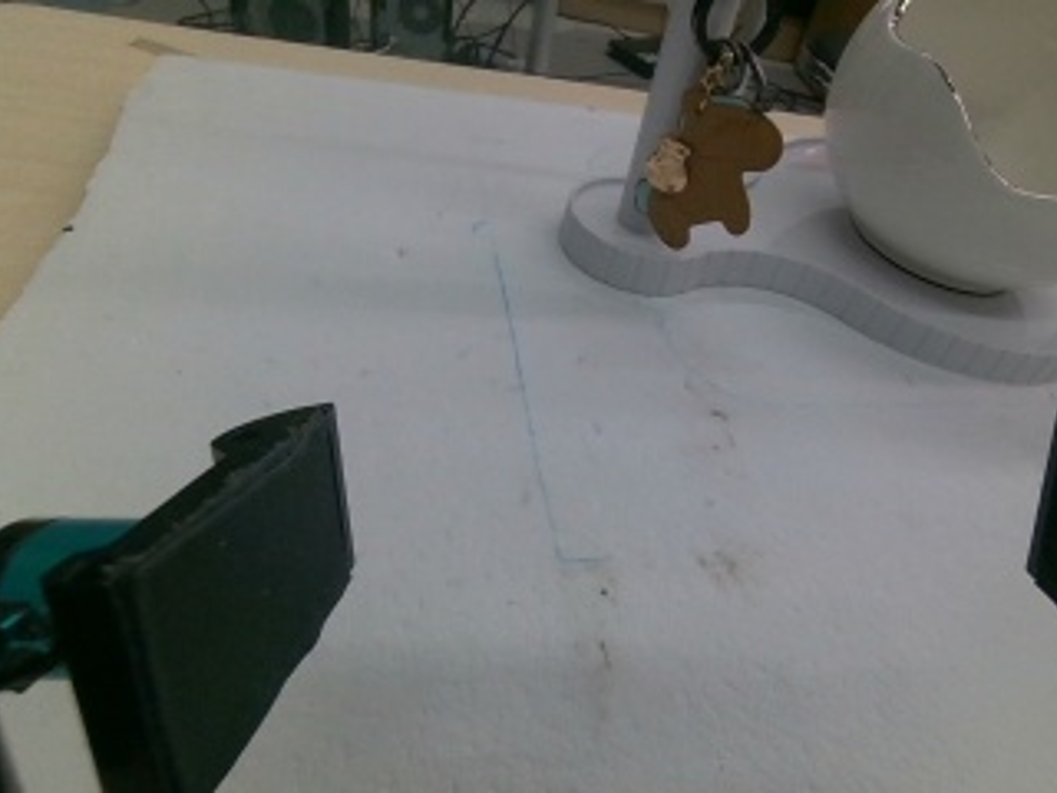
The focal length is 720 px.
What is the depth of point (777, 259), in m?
0.276
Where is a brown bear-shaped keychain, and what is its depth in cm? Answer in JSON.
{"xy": [728, 143], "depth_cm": 22.6}
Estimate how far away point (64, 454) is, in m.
0.166
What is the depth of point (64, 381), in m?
0.180
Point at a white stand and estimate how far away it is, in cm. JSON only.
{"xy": [1022, 338], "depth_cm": 27.9}
